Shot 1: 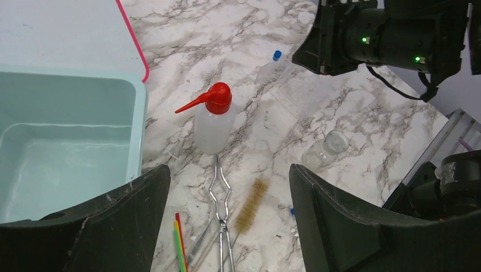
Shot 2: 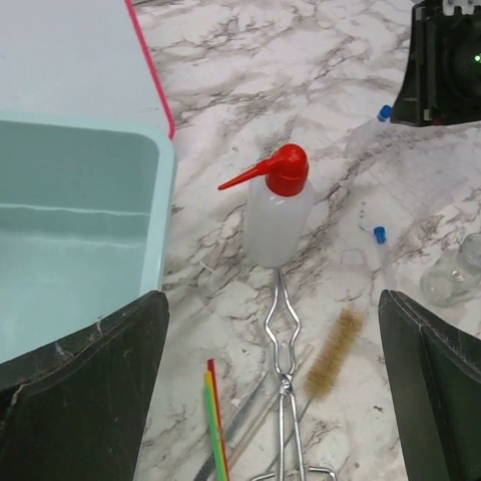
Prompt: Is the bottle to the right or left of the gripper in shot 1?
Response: Right

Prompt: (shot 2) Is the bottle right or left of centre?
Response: Right

